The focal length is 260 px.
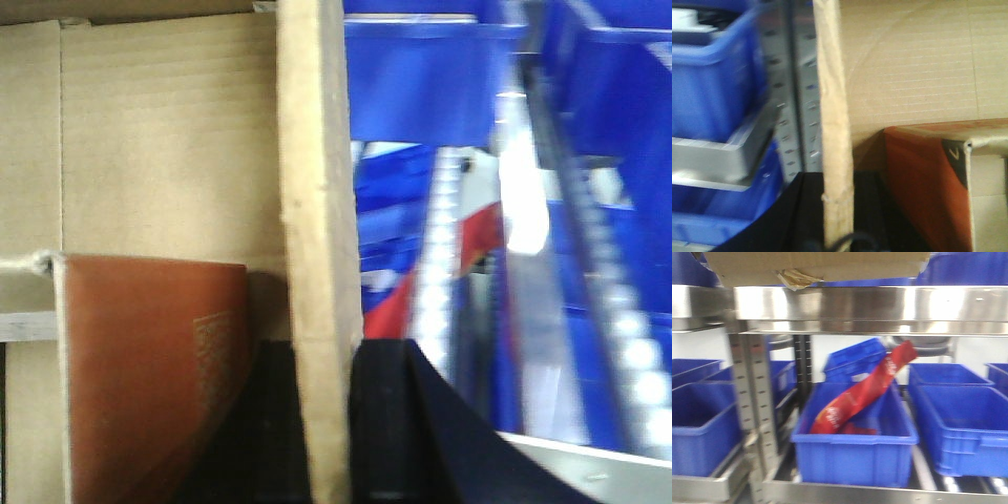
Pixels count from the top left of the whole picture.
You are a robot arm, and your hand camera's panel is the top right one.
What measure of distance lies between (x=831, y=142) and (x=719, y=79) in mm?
336

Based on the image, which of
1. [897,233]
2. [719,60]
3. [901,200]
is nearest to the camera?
[897,233]

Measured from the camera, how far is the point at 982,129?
126 millimetres

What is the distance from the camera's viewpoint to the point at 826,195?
75mm

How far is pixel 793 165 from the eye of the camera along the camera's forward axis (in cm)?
59.4

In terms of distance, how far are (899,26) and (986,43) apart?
0.090 m

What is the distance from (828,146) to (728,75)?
35.2cm

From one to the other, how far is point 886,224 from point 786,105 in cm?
41.0

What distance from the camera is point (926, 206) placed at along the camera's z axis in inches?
6.45

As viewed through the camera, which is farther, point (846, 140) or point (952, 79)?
point (952, 79)

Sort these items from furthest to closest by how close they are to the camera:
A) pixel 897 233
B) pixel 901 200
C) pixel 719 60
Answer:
pixel 719 60, pixel 901 200, pixel 897 233

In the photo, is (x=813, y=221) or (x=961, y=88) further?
(x=961, y=88)

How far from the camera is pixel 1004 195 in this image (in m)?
0.223

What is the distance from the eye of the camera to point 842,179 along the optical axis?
77mm

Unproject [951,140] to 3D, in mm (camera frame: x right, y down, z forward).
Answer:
(55, 12, 123)

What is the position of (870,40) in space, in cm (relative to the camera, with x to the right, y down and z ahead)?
(3.5, -7.2, 25.3)

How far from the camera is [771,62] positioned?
401 millimetres

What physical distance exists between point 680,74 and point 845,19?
0.764 feet

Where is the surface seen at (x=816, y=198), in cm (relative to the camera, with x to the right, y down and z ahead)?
(-0.6, 2.9, 9.1)

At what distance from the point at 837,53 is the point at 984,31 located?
0.243 m

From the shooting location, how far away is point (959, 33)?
255mm

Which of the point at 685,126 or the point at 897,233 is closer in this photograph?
the point at 897,233

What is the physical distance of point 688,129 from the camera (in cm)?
39.9
